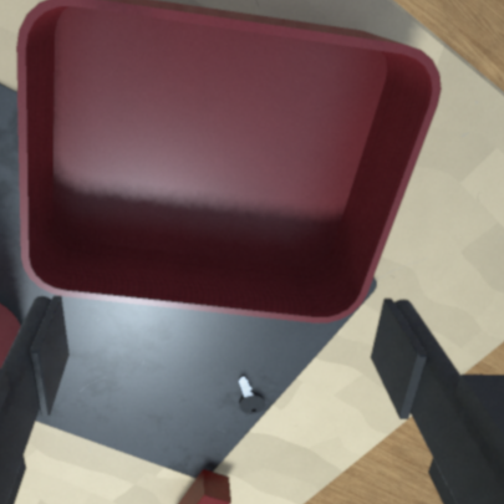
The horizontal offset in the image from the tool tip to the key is 0.04 meters right.
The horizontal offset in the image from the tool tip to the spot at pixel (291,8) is 0.04 meters right.
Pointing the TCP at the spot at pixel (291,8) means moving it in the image up.
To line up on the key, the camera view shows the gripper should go down.
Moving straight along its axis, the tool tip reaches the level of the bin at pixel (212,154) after 0.15 meters.
